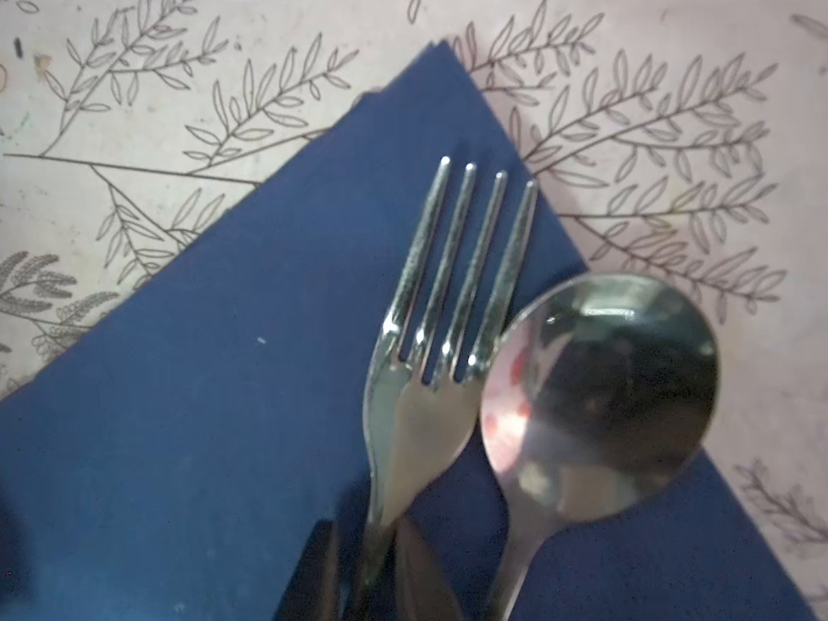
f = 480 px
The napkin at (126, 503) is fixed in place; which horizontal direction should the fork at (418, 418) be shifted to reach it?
left
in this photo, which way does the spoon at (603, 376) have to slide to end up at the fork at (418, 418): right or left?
left
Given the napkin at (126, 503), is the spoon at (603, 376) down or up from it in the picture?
up
